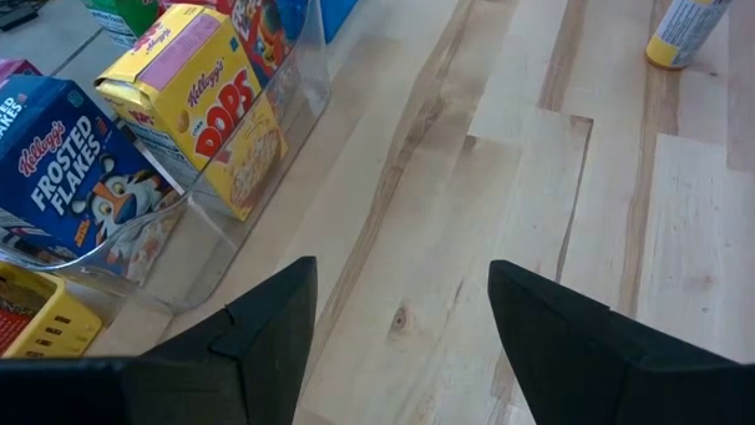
[INFO] the yellow-capped bottle L/R of the fingertips: Right.
[INFO] the yellow box at pixel (180, 87) approach depth from fingertips: 5 in.
[INFO] camera-to-yellow-capped bottle distance: 11 in.
[INFO] the blue box at pixel (62, 181) horizontal side vs hand: Left.
[INFO] left/right shift for the yellow box at pixel (180, 87): Left 4 in.
[INFO] Aim at the yellow-capped bottle image vertical direction: Up.
